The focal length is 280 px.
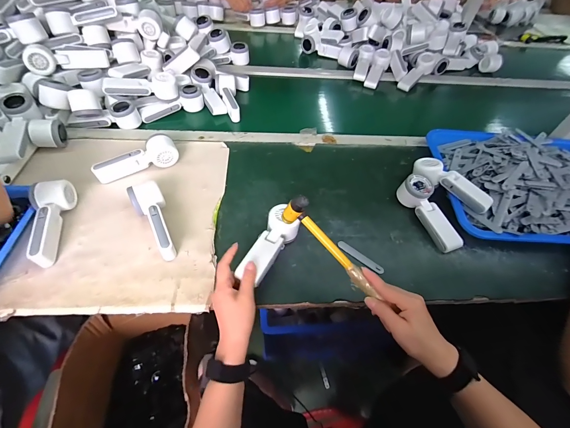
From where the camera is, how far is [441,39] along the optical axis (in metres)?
1.02

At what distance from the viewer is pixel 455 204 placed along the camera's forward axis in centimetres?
58.8

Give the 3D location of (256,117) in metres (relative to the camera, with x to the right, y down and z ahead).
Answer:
(-0.198, -0.659, 1.910)

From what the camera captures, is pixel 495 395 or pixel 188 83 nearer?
pixel 495 395

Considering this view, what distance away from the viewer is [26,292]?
452 millimetres

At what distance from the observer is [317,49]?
1025mm

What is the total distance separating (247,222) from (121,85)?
0.49 meters

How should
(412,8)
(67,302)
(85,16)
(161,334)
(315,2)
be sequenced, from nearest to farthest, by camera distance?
1. (67,302)
2. (85,16)
3. (161,334)
4. (412,8)
5. (315,2)

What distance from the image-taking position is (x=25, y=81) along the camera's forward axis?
0.67 meters

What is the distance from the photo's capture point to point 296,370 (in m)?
1.09

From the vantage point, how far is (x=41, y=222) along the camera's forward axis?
1.581 ft

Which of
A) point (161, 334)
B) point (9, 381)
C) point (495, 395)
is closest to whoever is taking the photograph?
point (495, 395)

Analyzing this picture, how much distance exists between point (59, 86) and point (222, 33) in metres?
0.49

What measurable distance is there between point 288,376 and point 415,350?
2.806ft

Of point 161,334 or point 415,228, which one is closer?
point 415,228

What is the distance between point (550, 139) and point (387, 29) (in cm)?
64.1

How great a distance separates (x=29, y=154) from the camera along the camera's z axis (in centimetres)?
62.3

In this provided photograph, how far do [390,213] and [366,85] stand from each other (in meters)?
0.53

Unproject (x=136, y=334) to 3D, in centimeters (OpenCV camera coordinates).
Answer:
(-49.2, 39.9, 92.2)

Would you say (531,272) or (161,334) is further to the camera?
(161,334)

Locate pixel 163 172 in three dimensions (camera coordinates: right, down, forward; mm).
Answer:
(-271, -93, 623)

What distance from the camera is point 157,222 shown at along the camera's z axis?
1.635 feet

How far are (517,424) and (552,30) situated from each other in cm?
199.8
